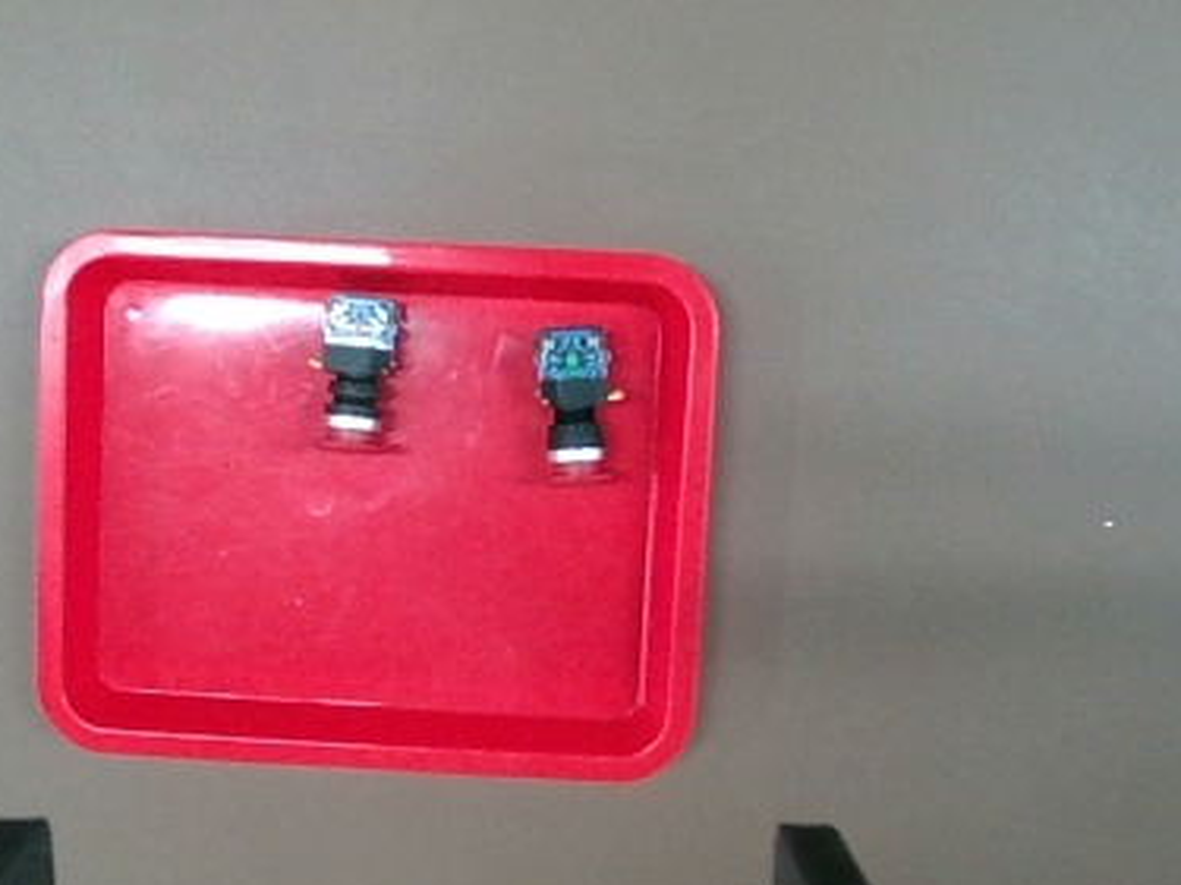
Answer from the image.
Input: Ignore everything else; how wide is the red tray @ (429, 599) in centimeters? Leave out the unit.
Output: 33.3
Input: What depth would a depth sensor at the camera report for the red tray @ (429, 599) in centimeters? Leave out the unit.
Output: 63.7
